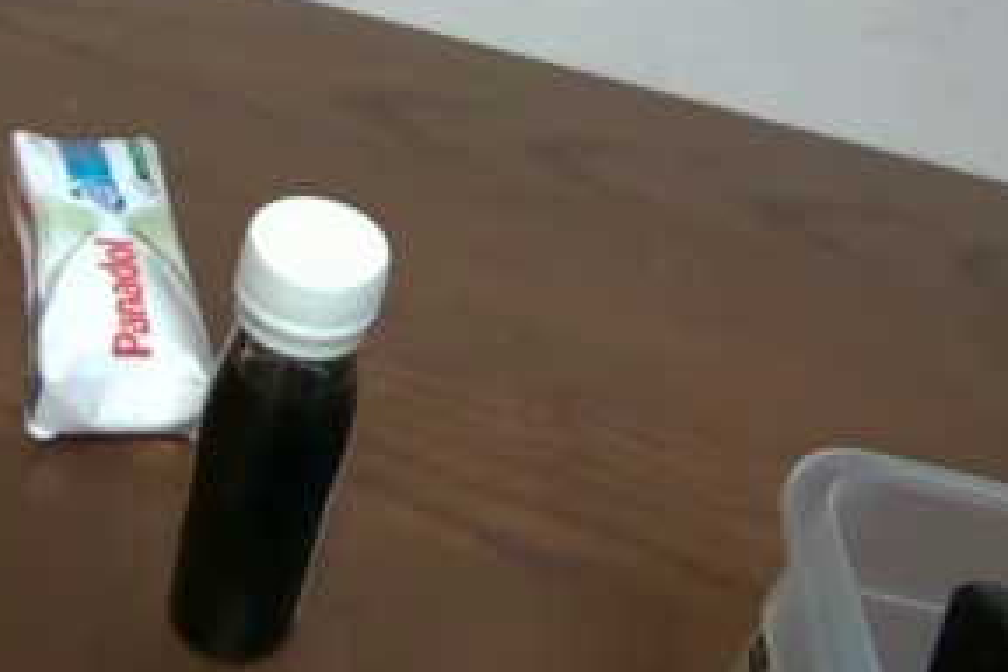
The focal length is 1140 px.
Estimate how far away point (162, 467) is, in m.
0.318
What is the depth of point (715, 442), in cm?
38.0
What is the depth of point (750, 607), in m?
0.324
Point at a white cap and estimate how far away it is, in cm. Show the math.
Location: (313, 257)
Opposite edges: (290, 355), (331, 203)
Apparent size = sqrt((331 - 290)^2 + (355 - 203)^2) = 157 px
Actual size: about 3.2 cm
Distance = focal length * actual size / apparent size = 1140 * 3.2 / 157 = 23.2 cm
